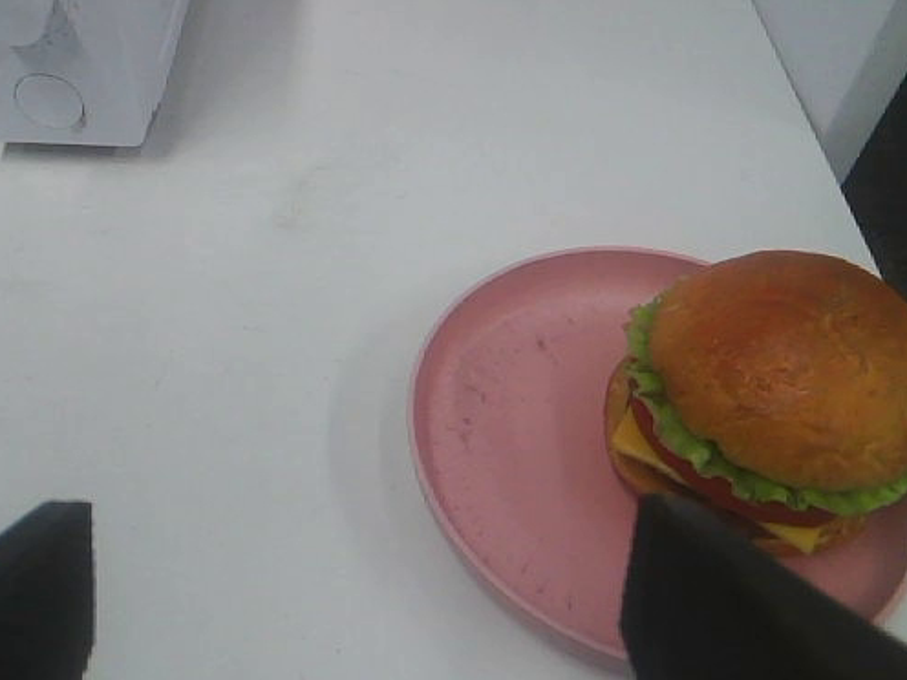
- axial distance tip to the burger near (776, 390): 175 mm.
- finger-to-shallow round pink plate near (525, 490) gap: 276 mm.
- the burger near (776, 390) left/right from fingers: 142 mm to the right.
